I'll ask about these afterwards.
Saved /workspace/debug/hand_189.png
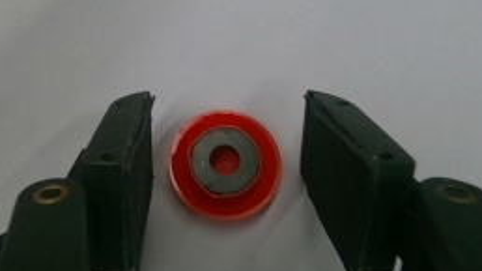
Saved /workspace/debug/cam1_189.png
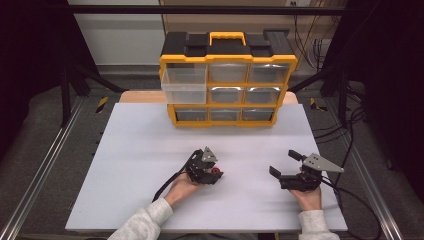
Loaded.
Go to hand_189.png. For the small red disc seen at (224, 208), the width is 1.1 inches.
